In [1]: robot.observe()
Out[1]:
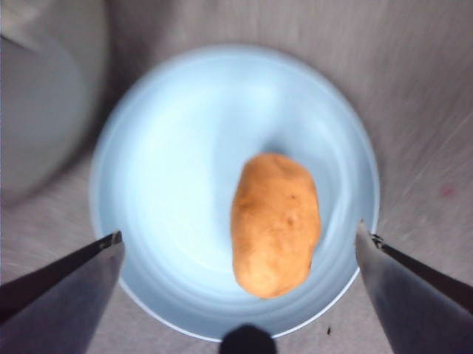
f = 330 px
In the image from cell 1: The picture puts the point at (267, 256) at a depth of twenty centimetres.
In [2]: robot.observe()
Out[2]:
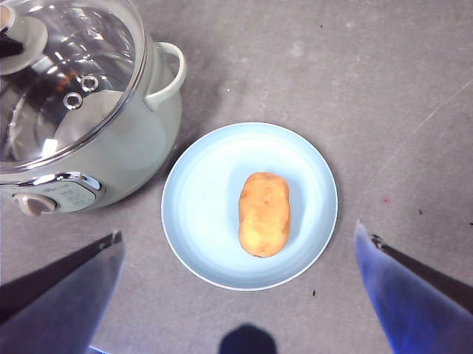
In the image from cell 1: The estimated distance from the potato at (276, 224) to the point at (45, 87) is fifteen centimetres.
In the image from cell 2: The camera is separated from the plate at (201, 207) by forty centimetres.
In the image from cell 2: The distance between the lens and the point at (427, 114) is forty-one centimetres.
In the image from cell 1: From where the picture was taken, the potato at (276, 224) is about twenty centimetres away.
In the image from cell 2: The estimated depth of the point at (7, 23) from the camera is twenty-nine centimetres.
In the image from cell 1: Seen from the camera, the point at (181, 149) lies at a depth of twenty-six centimetres.
